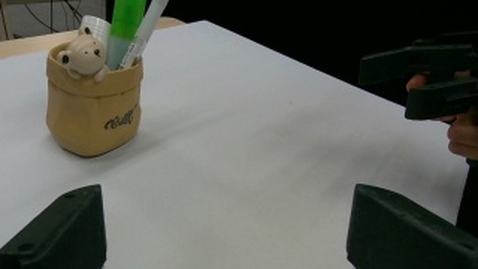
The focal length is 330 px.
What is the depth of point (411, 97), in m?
0.221
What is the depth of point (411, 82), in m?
0.285
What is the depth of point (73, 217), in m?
0.077
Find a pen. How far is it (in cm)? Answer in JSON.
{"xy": [126, 26], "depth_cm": 26.3}
